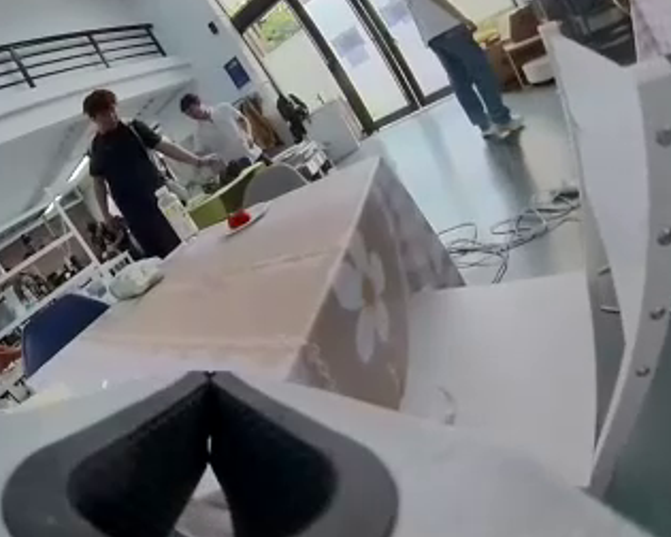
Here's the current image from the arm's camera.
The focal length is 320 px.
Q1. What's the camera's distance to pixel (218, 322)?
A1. 40.6 cm

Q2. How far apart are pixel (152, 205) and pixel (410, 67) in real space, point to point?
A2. 376.7 cm

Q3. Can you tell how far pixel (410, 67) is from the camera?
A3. 389.2 cm

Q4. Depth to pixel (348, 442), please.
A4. 7.7 cm

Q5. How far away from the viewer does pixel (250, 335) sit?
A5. 35.2 cm

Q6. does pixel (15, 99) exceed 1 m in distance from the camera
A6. yes

